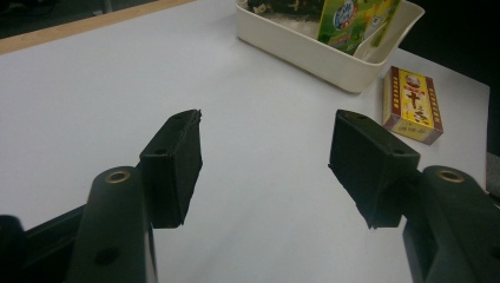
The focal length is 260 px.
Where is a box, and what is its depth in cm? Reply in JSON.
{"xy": [412, 116], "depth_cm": 29.3}
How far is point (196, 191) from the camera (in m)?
0.212
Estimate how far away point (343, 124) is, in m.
0.097
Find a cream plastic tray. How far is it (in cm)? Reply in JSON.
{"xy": [349, 71], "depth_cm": 31.9}
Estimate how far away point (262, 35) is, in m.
0.365
